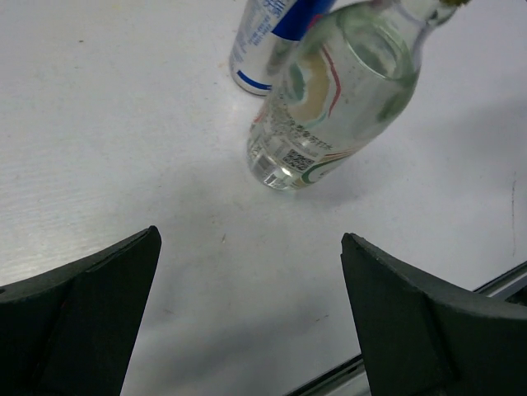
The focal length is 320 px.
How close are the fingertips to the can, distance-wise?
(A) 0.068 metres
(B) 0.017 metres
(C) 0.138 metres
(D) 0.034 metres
C
